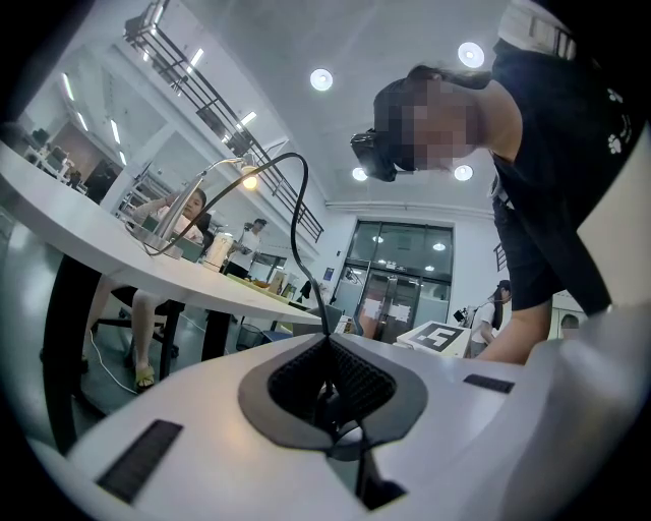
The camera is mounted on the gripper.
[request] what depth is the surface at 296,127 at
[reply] around 356 centimeters
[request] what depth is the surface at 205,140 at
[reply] around 188 centimeters
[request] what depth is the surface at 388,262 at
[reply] around 460 centimeters
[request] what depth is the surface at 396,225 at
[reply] around 500 centimeters
